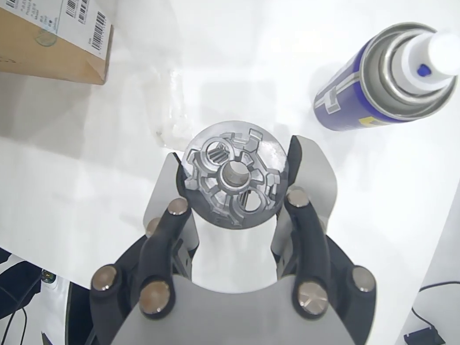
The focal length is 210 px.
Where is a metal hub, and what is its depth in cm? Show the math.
Location: (235, 165)
Edges: (229, 121), (242, 228)
Apparent size = sqrt((242 - 229)^2 + (228 - 121)^2) = 108 px
Physical size ≈ 5.3 cm
Distance from the camera = focal length * physical size / apparent size = 210 * 5.3 / 108 = 10.3 cm
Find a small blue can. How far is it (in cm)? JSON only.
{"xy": [400, 76], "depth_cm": 8.3}
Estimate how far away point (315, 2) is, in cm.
18.4
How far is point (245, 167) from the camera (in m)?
0.10
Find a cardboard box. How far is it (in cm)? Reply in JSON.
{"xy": [36, 20], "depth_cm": 14.0}
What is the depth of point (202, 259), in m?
0.21
